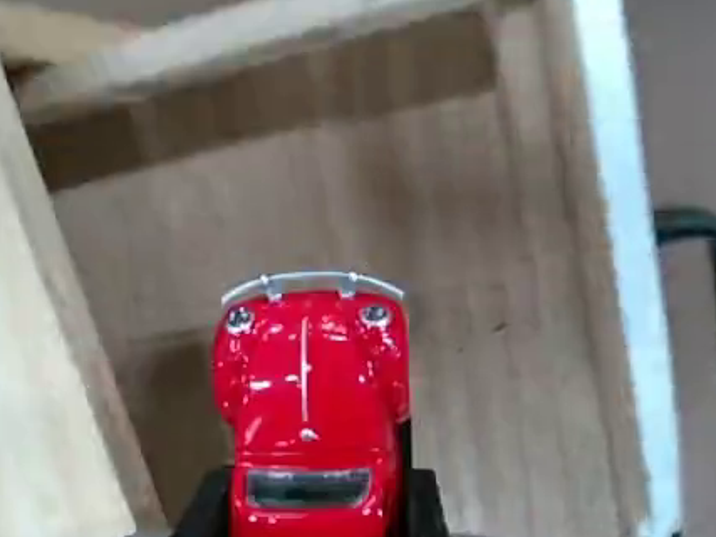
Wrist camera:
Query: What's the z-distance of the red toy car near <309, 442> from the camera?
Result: approx. 0.128 m
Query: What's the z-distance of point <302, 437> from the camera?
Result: approx. 0.128 m
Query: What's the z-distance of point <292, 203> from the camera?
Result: approx. 0.221 m
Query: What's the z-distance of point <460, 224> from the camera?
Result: approx. 0.219 m
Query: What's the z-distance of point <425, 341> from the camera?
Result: approx. 0.231 m
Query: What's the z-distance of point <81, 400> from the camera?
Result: approx. 0.143 m
